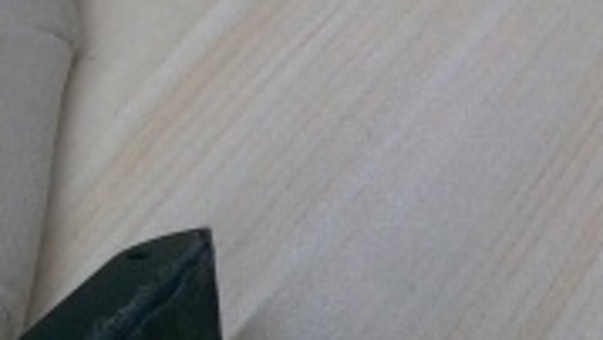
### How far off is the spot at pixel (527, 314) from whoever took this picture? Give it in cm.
Approximately 10.4 cm.

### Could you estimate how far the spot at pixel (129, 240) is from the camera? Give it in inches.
Roughly 4.8 in.

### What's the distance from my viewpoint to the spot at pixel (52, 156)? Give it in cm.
Approximately 13.1 cm.

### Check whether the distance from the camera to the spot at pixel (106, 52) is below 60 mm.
no

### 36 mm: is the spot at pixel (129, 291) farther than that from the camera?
yes

